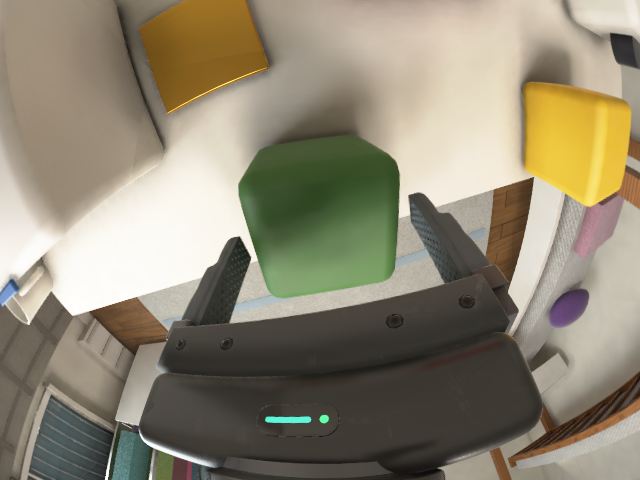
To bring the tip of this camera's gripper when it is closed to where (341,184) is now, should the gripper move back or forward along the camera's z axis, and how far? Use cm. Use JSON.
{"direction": "back", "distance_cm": 3.6}

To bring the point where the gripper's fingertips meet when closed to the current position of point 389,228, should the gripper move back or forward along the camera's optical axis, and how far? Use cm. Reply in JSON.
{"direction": "back", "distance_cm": 1.8}

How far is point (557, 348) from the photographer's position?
4.933 ft

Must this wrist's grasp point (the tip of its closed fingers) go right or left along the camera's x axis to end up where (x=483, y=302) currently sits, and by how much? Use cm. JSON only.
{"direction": "right", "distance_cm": 4.1}

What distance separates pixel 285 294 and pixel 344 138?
0.116m

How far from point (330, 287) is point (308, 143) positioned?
99mm

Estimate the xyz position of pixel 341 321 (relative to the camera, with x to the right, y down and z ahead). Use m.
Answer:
(0.006, 0.022, 0.065)

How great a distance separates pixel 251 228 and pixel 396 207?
0.081 metres

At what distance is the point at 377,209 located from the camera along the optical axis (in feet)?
0.420

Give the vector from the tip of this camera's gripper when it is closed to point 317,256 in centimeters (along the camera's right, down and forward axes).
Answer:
(-0.4, 1.7, -1.4)

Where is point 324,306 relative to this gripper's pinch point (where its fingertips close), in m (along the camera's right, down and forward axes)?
(0.026, 0.428, 1.353)

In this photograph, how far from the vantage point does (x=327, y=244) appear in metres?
0.136

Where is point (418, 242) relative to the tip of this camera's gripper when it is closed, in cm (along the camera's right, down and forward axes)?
(55.9, 2.2, 116.5)

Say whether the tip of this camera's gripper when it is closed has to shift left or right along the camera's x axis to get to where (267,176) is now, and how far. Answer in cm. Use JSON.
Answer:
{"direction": "left", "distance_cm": 2.9}

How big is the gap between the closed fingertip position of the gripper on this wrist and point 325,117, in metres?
0.094

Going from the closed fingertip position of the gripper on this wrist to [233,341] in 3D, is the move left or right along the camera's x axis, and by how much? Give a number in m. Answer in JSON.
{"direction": "left", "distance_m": 0.029}

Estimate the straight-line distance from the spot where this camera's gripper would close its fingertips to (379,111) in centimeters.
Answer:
11.3

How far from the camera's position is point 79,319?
1.289m

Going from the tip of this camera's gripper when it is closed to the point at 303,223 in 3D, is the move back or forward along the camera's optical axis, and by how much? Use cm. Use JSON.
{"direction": "back", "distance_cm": 2.7}

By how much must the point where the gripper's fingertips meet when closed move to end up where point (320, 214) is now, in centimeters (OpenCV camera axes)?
(-0.2, -0.6, -2.8)
